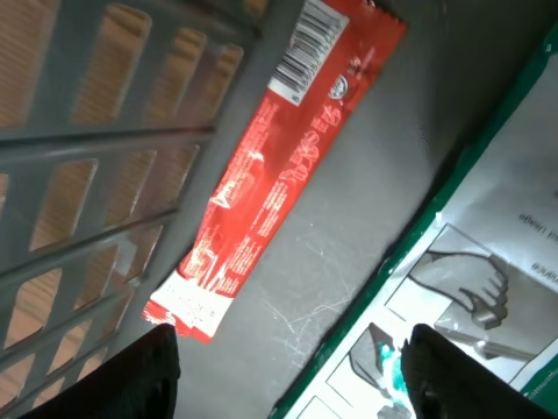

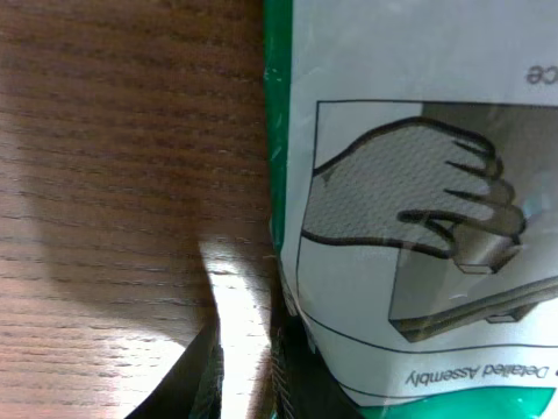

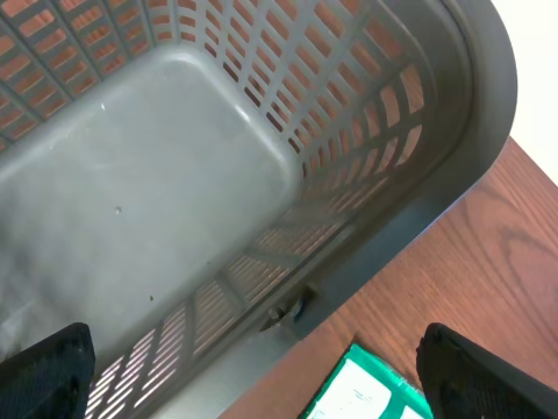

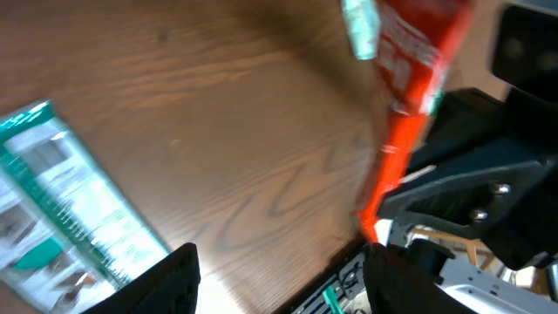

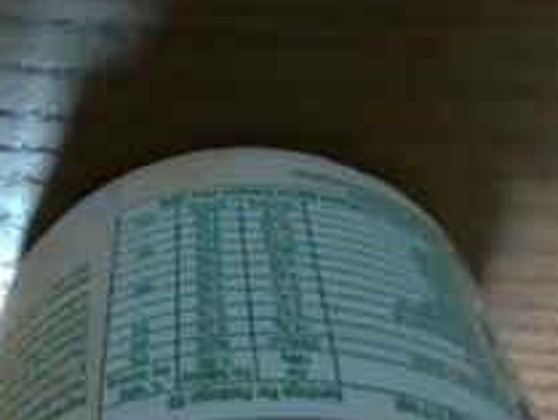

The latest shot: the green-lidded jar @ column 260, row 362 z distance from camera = 7.1 cm
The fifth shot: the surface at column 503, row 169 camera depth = 11.7 cm
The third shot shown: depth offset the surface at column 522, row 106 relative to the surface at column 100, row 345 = 10.2 cm
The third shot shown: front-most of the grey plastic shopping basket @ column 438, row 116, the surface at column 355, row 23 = The grey plastic shopping basket @ column 438, row 116
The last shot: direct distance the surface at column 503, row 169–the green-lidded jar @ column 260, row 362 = 5.8 cm
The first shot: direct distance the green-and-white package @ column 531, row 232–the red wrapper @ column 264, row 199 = 9.1 cm
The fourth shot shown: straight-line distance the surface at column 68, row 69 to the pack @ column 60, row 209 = 16.6 cm
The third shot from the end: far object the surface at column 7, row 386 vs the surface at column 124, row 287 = The surface at column 124, row 287
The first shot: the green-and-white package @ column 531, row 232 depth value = 11.9 cm
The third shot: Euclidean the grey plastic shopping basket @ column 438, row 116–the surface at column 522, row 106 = 33.0 cm
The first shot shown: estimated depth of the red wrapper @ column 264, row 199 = 14.2 cm
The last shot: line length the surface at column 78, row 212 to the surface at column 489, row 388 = 5.2 cm
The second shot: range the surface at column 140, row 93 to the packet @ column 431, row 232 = 5.7 cm
